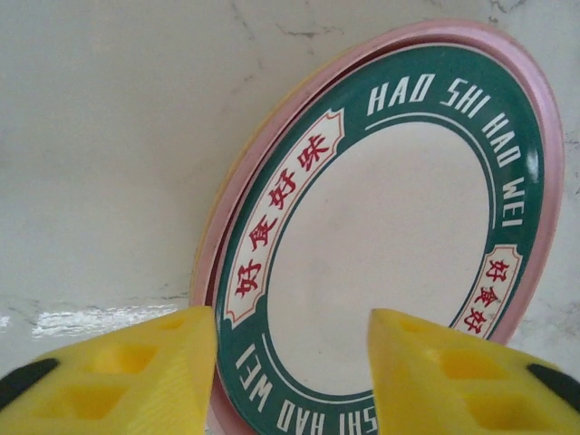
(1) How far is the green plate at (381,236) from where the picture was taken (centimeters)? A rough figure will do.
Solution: The camera is 17 centimeters from the green plate at (381,236).
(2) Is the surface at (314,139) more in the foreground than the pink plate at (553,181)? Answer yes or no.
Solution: Yes
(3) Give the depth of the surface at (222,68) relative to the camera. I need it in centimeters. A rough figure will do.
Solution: Depth: 12 centimeters.
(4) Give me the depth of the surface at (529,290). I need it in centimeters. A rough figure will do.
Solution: Looks like 20 centimeters.
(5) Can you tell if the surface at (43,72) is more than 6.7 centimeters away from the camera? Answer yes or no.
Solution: Yes
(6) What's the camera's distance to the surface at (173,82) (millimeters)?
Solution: That's 119 millimeters.
